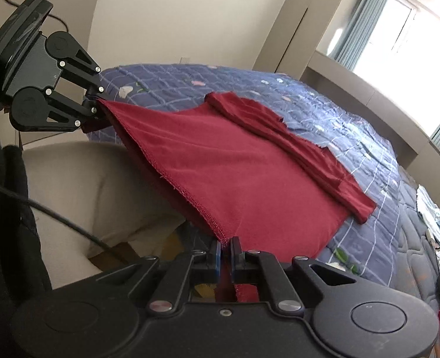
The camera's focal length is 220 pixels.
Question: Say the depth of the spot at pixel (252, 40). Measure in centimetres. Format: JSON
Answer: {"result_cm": 192.5}

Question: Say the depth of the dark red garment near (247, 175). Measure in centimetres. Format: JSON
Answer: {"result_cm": 34.5}

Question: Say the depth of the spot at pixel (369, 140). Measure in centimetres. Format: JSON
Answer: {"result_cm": 103.9}

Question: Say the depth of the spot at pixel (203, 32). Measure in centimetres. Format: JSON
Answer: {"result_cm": 150.4}

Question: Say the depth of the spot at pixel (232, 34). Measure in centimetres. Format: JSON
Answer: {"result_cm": 170.2}

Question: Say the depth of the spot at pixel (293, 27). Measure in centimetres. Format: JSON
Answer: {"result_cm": 178.4}

